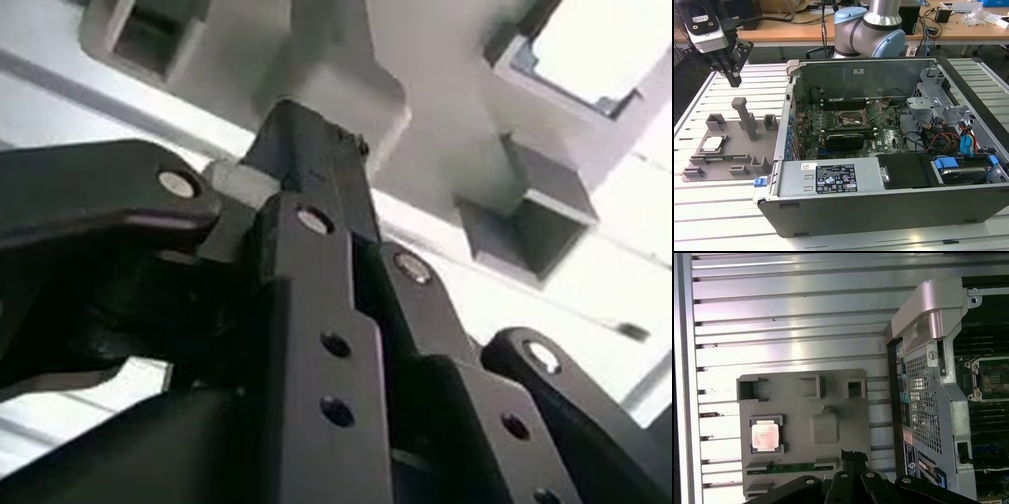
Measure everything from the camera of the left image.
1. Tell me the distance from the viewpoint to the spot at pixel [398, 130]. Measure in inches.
8.5 inches
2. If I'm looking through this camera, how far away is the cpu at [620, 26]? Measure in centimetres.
33.3 centimetres
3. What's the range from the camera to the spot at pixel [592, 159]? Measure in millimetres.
384 millimetres
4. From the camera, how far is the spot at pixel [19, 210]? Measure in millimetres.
94 millimetres
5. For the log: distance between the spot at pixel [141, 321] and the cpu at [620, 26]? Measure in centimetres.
26.6 centimetres
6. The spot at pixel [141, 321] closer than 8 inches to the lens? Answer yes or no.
Yes
